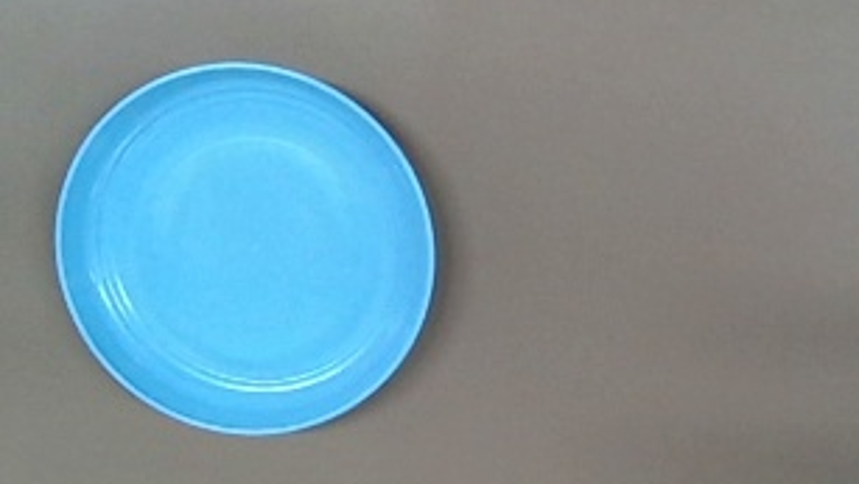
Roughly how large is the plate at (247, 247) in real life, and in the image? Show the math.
True span ≈ 19.7 cm
Edges: (109, 114), (380, 385)
Span in the image = √((380 - 109)² + (385 - 114)²) = 383 px
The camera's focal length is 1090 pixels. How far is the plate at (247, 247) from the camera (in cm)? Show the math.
Distance from the camera = focal length · true span / span in the image = 1090 · 19.7 / 383 = 56.1 cm
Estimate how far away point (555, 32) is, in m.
0.565
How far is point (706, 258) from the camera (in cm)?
58.5
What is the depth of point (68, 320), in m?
0.594
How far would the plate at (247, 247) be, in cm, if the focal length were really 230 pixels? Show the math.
Distance from the camera = focal length · true span / span in the image = 230 · 19.7 / 383 = 11.8 cm
